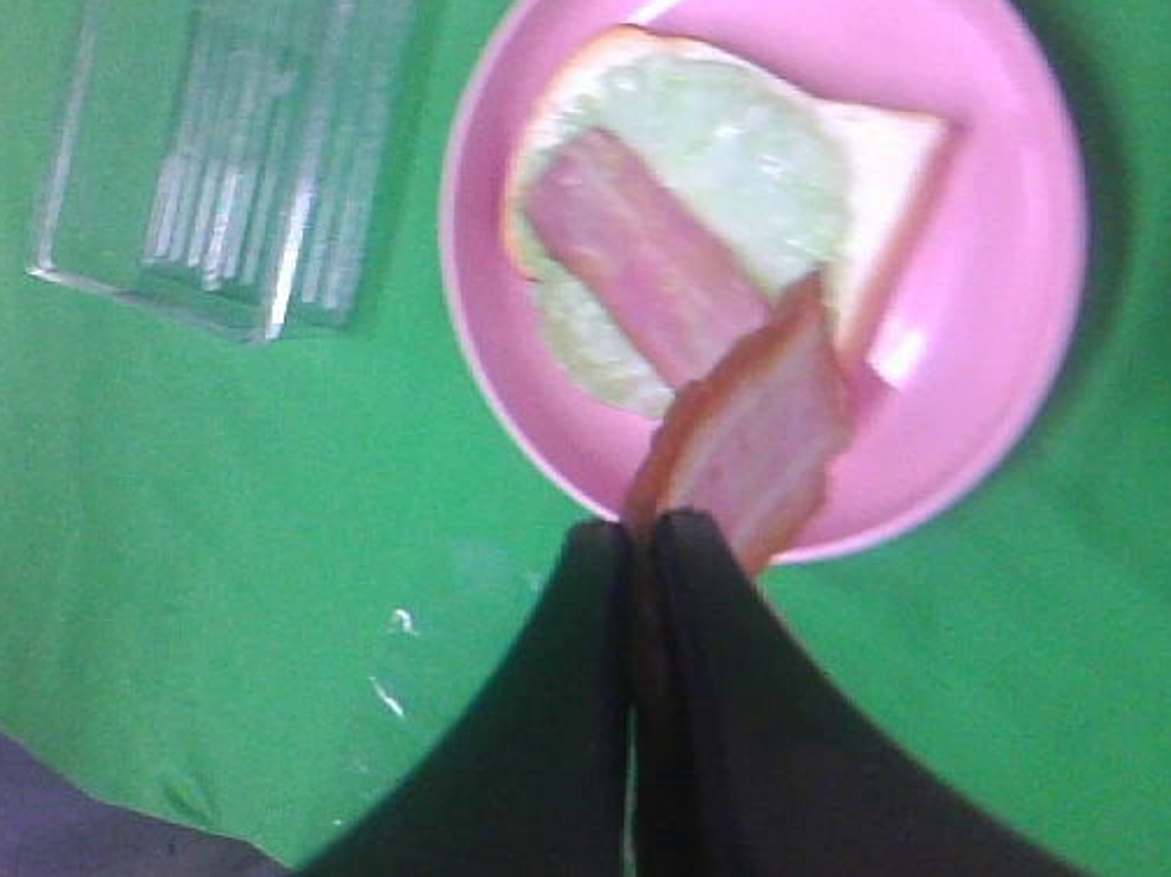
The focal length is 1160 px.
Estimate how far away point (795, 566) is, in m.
0.367
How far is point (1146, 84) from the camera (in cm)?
33.5
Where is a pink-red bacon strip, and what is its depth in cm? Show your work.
Location: (669, 282)
Opposite edges: (595, 294), (687, 211)
Apparent size = sqrt((687 - 595)^2 + (294 - 211)^2) = 124 px
Real size: about 3.9 cm
Depth = focal length * real size / apparent size = 1160 * 3.9 / 124 = 36.5 cm
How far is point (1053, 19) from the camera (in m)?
0.348
